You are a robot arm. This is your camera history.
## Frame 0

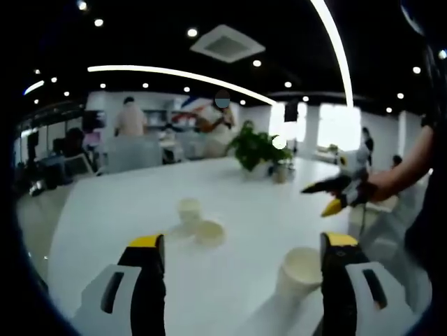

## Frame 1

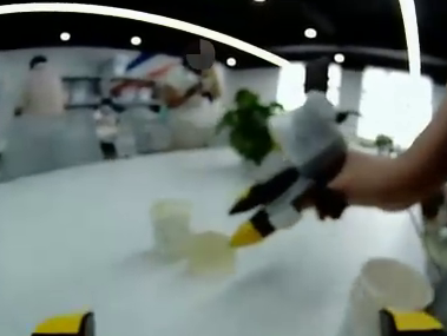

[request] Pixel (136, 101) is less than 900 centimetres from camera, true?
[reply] Yes.
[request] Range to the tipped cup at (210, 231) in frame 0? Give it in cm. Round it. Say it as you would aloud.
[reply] Thirty-three centimetres.
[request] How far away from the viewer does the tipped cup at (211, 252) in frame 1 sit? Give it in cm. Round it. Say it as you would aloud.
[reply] Thirty-two centimetres.
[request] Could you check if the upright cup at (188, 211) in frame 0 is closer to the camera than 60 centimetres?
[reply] Yes.
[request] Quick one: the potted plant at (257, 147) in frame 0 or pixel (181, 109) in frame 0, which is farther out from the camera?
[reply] Pixel (181, 109) in frame 0.
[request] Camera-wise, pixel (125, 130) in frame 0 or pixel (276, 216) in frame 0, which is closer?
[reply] Pixel (276, 216) in frame 0.
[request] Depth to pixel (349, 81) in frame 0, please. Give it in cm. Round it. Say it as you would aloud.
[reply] Two hundred thirteen centimetres.
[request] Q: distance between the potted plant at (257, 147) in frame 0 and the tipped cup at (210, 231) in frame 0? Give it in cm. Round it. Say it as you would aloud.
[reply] Fifty-six centimetres.
